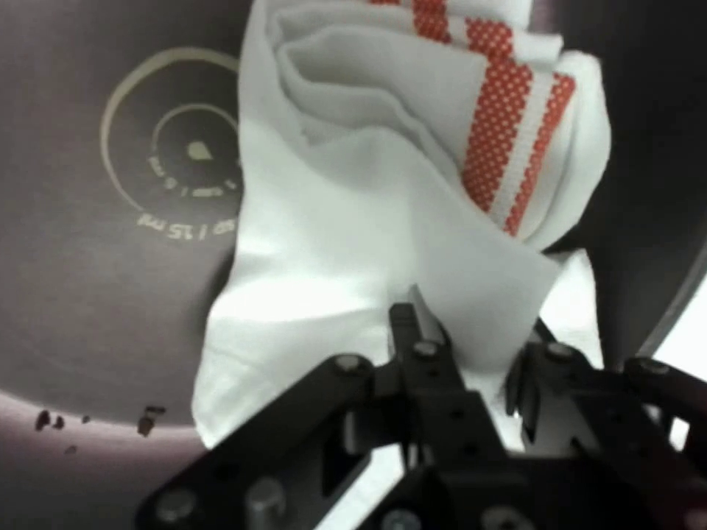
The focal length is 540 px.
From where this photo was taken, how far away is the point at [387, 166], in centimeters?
The camera is 14.3 centimeters from the point at [387, 166].
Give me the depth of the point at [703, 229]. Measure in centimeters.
It's roughly 15.2 centimeters from the lens.
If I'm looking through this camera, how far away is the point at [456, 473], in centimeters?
The camera is 8.2 centimeters from the point at [456, 473].
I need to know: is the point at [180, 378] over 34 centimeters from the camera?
No
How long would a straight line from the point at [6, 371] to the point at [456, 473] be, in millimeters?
The distance is about 193 millimeters.
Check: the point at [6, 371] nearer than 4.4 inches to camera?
No
